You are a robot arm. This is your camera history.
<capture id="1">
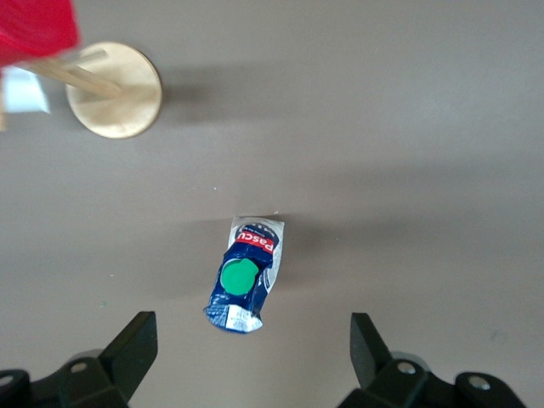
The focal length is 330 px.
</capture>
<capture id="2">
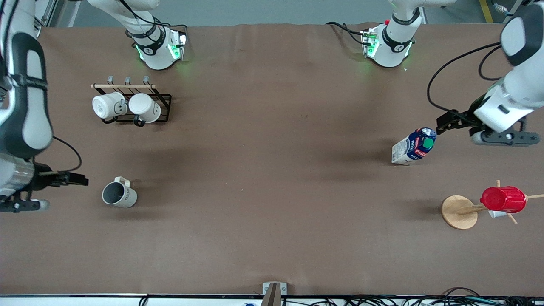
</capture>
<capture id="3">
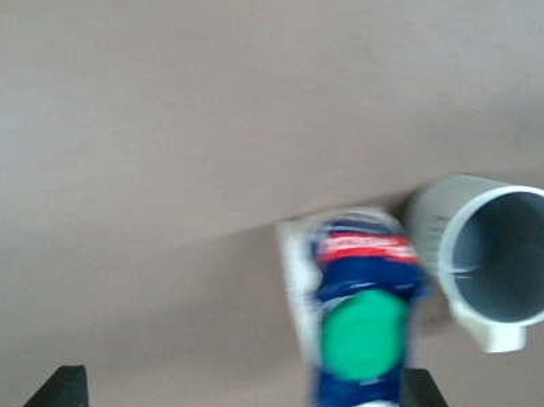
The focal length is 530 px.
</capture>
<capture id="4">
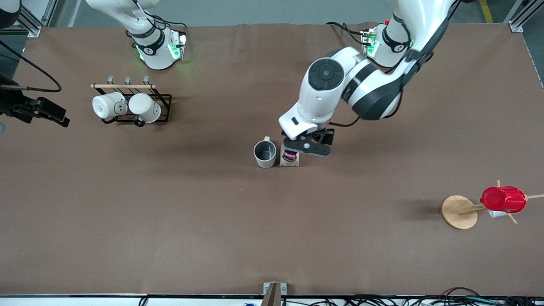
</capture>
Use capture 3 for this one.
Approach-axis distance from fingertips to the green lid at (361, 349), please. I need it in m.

0.044m

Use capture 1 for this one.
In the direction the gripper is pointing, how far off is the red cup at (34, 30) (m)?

0.032m

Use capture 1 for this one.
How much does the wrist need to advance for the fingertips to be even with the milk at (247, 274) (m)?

0.139m

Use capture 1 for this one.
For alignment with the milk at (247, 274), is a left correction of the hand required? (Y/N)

Y

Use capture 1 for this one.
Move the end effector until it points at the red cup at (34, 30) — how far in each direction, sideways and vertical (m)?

left 0.124m; up 0.158m

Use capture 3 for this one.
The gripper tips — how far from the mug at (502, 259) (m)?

0.277m

